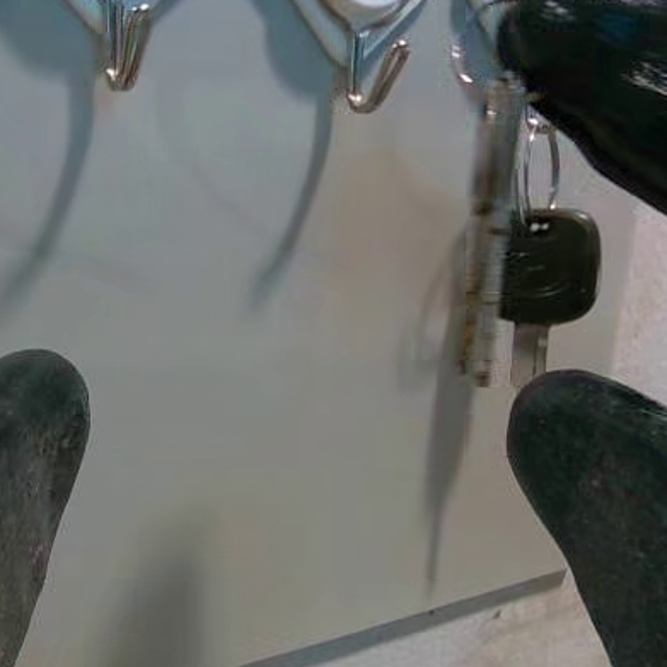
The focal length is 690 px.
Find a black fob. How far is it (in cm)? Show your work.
Location: (550, 265)
Endpoints: (545, 326), (558, 209)
Size in the image = √((558 - 545)² + (326 - 209)²) = 118 px
Actual size ≈ 3.5 cm
Distance = focal length × actual size / size in the image = 690 × 3.5 / 118 = 20.5 cm
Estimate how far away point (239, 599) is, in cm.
18.8
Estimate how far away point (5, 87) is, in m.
0.135
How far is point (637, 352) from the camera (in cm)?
24.3
